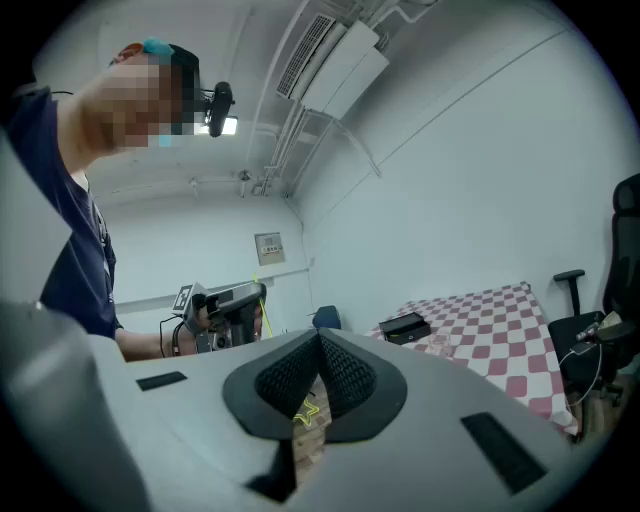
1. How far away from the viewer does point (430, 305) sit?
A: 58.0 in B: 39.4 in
B
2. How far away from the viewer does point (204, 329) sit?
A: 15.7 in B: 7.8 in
B
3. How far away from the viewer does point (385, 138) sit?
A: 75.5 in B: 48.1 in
B
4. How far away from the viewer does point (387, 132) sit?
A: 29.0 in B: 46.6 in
B
